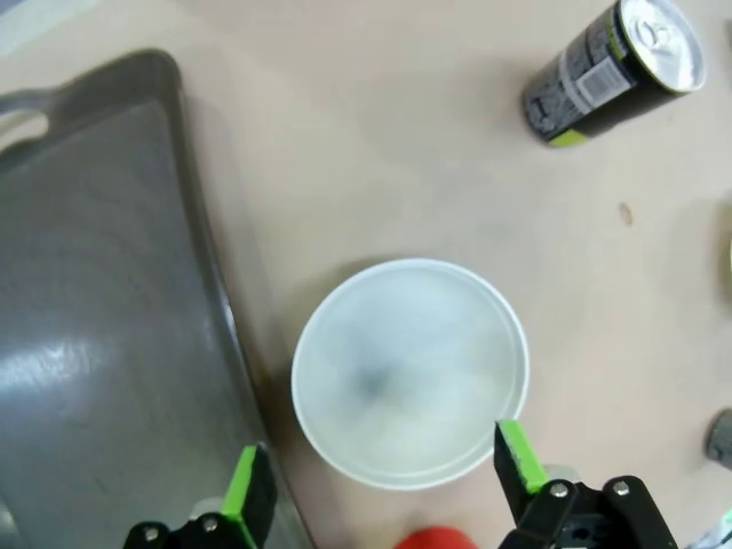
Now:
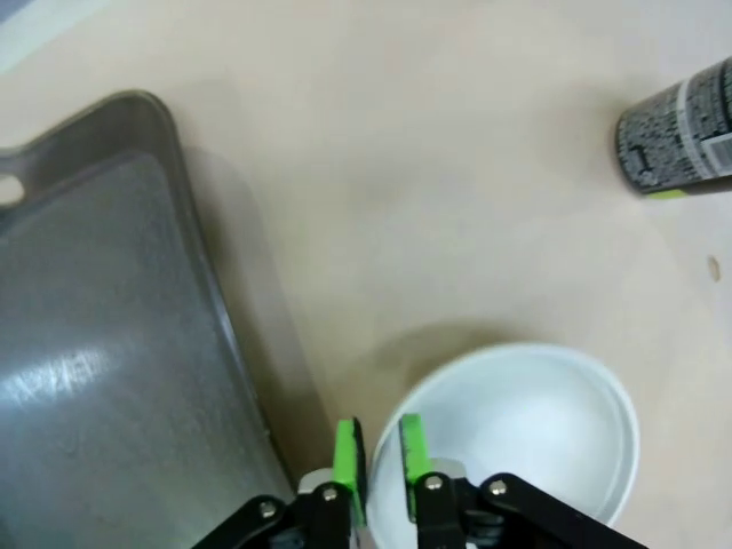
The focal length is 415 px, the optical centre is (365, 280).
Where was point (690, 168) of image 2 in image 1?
[572, 107]
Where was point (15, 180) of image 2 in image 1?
[43, 116]
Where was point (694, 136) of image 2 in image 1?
[571, 78]
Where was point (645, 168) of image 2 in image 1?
[543, 116]
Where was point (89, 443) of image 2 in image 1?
[74, 341]
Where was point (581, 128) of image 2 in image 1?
[494, 91]
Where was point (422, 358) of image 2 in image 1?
[358, 262]
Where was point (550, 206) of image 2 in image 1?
[465, 148]
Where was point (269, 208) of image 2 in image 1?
[244, 141]
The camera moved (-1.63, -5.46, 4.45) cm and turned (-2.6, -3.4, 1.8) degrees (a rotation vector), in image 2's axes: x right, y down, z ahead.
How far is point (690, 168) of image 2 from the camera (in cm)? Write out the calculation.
Same point in image 1: (572, 107)
Lens distortion: too large to triangulate
Depth by eye ~ 12.3 cm
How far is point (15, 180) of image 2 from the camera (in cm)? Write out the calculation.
Same point in image 1: (43, 116)
Lens distortion: too large to triangulate
Depth by eye ~ 15.4 cm
